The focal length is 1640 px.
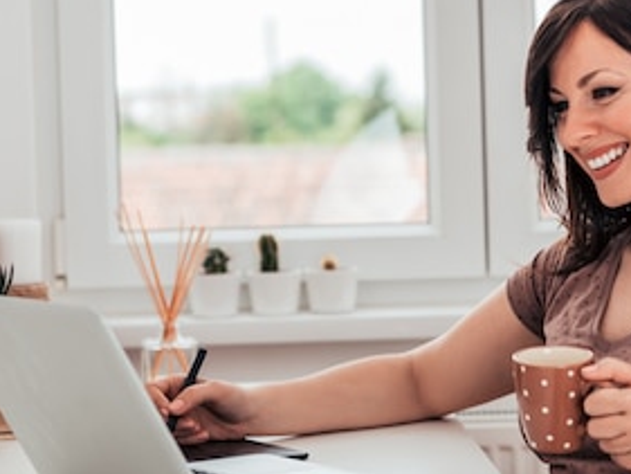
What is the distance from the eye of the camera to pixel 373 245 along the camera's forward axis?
2.56 m

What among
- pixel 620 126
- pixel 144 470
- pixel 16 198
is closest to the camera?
pixel 144 470

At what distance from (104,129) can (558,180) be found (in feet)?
2.86

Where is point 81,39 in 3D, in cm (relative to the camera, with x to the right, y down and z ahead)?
(-36, -30, 254)

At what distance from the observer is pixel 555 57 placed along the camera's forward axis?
1.77 meters

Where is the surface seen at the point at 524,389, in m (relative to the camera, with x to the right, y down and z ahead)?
(0.18, 0.13, 1.42)

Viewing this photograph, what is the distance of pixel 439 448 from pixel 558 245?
315 millimetres

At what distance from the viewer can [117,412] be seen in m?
1.35

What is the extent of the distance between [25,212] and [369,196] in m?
0.53

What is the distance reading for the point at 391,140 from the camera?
8.50 feet

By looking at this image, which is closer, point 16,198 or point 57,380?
point 57,380

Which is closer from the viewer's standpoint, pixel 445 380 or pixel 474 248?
pixel 445 380

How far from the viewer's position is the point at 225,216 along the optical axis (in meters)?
2.62

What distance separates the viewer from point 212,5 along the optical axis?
102 inches

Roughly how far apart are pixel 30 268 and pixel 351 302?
56 centimetres

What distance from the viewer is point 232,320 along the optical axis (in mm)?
2463

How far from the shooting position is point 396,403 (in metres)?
1.91

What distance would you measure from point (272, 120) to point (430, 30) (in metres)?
0.29

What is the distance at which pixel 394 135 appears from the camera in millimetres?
2589

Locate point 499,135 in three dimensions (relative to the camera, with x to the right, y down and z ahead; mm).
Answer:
(286, -157, 2535)

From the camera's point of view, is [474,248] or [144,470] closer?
[144,470]

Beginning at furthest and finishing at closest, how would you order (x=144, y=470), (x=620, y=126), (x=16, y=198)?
(x=16, y=198) → (x=620, y=126) → (x=144, y=470)

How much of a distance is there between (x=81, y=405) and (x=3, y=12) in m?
1.21
